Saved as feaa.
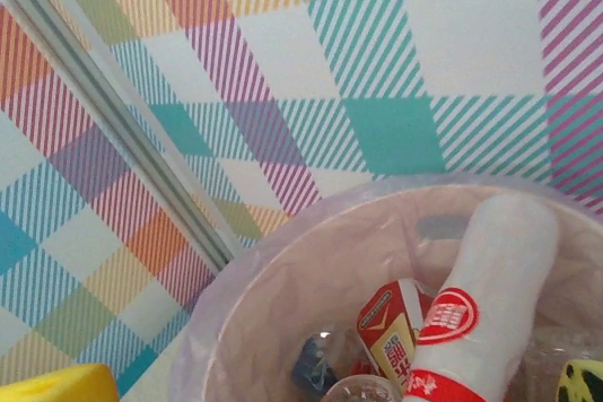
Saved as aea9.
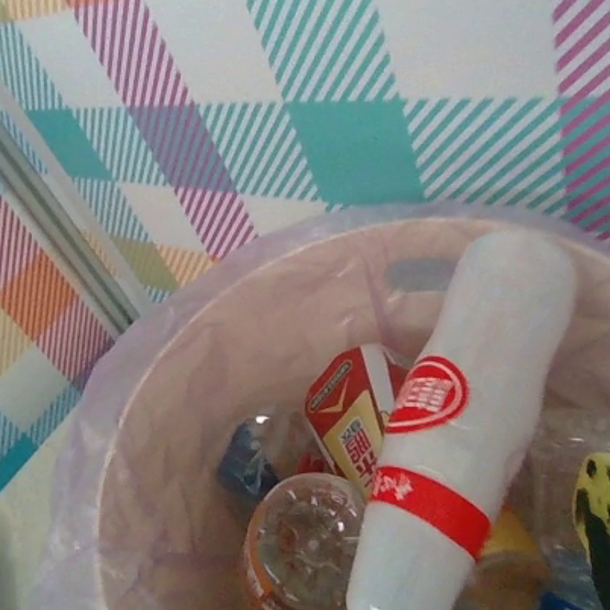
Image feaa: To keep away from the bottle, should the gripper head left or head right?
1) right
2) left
2
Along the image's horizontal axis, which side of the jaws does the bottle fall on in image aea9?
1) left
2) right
2
